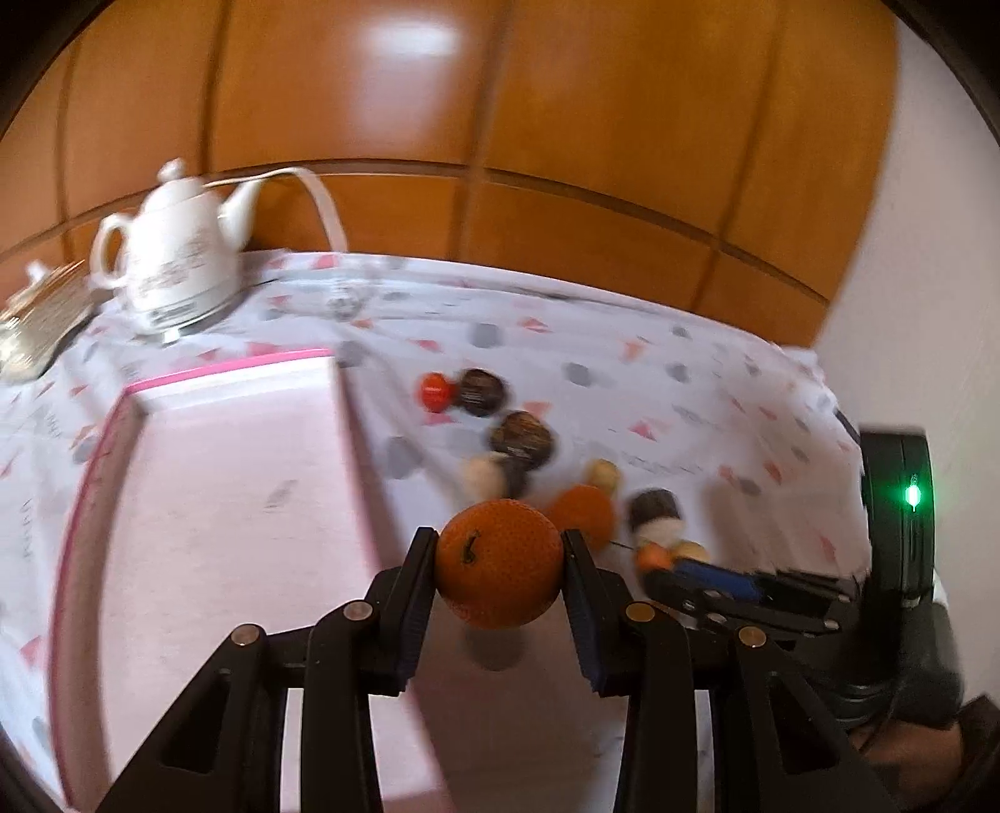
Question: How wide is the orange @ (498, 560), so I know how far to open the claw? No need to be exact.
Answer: 4 centimetres

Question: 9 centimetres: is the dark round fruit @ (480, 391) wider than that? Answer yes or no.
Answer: No

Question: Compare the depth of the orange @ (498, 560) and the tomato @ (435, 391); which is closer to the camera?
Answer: The orange

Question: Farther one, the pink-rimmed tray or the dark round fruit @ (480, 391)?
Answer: The dark round fruit

